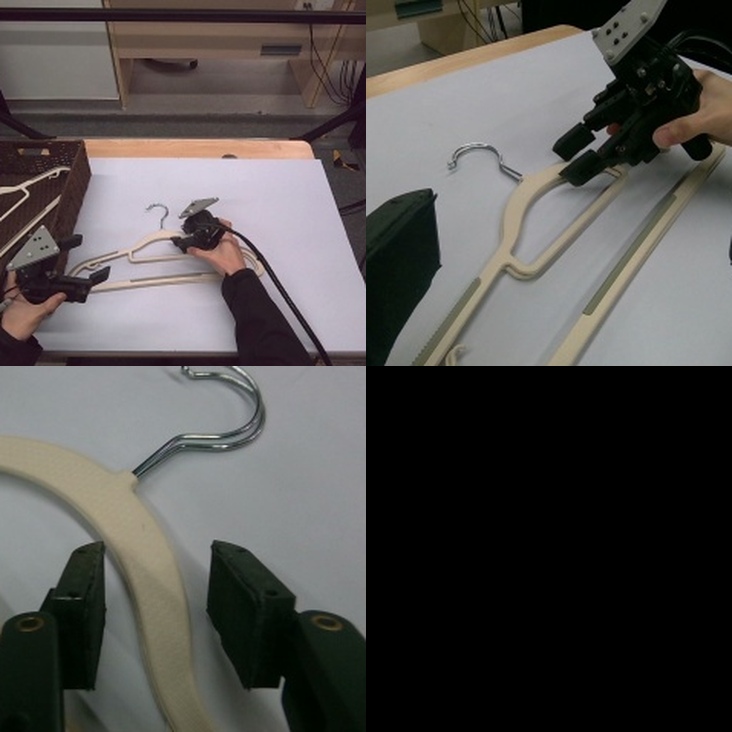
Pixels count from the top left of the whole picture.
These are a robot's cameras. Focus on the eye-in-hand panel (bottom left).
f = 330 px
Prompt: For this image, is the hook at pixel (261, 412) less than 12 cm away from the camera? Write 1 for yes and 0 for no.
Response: 0

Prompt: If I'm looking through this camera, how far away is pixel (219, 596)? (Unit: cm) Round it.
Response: 9 cm

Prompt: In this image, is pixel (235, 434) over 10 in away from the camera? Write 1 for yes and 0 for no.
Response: 0

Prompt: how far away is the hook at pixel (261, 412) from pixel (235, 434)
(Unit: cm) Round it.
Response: 2 cm

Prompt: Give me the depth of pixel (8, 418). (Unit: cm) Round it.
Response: 14 cm

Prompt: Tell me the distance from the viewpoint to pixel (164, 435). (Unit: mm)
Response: 144 mm

